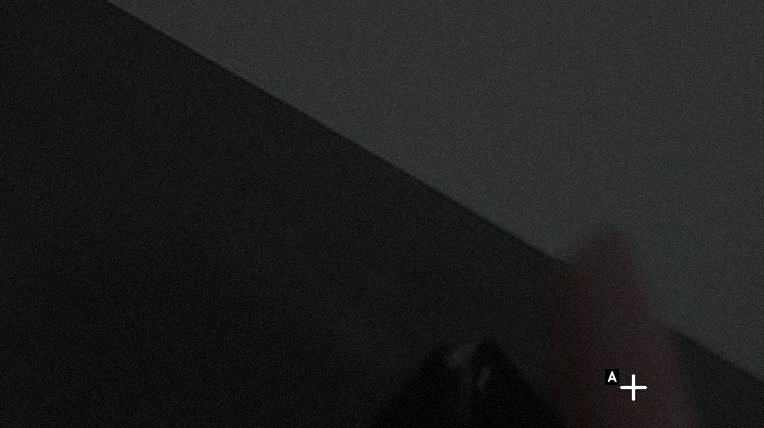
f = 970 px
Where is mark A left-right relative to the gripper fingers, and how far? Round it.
right 4 cm
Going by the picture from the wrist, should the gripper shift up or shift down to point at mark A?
down
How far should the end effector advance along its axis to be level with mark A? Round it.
11 cm
